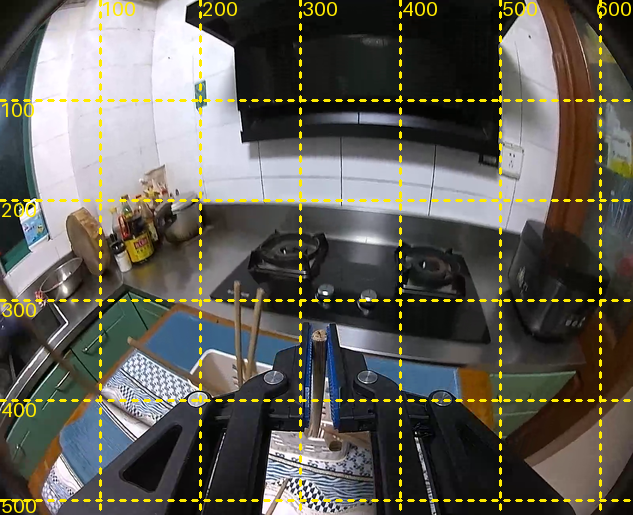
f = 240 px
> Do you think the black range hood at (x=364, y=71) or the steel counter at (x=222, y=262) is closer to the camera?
Should be the black range hood.
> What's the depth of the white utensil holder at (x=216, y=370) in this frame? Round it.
29 cm from the camera.
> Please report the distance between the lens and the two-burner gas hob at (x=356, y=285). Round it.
The two-burner gas hob at (x=356, y=285) sits about 67 cm away.
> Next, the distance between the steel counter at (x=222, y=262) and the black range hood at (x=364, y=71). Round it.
About 78 cm apart.
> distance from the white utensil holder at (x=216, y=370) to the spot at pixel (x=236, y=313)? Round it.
11 cm or so.
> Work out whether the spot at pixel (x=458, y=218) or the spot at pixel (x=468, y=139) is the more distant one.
I'd go with the spot at pixel (x=458, y=218).
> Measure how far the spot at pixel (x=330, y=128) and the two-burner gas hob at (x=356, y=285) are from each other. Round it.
They're about 50 cm apart.
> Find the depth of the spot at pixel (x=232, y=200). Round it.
Depth: 103 cm.
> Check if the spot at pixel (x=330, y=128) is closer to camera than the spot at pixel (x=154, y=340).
No.
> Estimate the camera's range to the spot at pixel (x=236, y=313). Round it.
25 cm.
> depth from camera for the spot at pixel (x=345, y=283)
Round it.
Maybe 68 cm.
